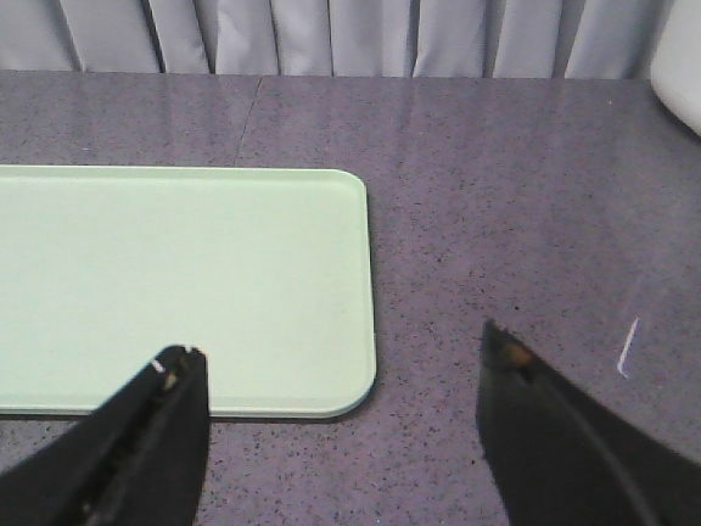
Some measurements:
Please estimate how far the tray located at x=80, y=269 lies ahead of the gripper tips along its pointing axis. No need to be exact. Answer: 32 cm.
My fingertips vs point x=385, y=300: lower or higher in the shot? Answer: Lower.
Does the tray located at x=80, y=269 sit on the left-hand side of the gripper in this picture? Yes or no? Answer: Yes.
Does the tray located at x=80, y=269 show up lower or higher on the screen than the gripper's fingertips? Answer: Higher.
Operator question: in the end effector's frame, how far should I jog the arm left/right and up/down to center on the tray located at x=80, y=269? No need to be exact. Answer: 19 cm left, 13 cm down.
